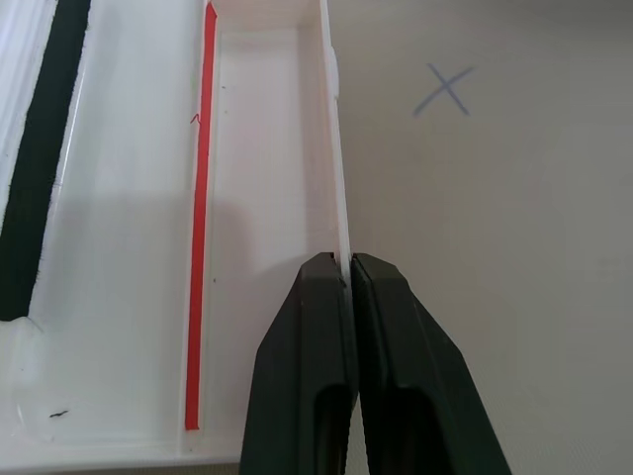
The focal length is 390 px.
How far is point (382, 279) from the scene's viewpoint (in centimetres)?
7.7

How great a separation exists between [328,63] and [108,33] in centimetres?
7.8

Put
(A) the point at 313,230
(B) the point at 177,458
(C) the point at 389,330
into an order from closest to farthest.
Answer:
1. (C) the point at 389,330
2. (B) the point at 177,458
3. (A) the point at 313,230

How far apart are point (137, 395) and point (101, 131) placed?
0.266 feet

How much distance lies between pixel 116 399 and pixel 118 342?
0.014 meters

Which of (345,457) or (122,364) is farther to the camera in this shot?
(122,364)

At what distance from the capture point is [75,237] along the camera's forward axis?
0.358 ft

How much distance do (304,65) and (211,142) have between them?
4.4cm

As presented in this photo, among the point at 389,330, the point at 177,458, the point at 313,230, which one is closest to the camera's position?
the point at 389,330

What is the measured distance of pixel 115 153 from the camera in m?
0.119

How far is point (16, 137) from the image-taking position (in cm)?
10.9

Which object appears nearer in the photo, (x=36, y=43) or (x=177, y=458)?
(x=177, y=458)

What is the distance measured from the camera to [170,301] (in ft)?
0.340

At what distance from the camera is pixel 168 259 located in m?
0.108

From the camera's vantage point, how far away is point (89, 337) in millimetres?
99

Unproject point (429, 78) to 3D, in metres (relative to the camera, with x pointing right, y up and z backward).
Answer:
(0.039, 0.056, -0.134)

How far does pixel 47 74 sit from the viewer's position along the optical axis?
11.9 cm

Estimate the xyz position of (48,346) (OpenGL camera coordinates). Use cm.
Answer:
(-6.8, -2.7, -9.8)

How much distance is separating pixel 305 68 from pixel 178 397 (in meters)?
0.111

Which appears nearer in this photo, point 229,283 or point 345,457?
point 345,457

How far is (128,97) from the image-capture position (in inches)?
5.03

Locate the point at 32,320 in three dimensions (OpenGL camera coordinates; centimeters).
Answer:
(-7.4, -2.1, -10.1)

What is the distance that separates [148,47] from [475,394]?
146 millimetres
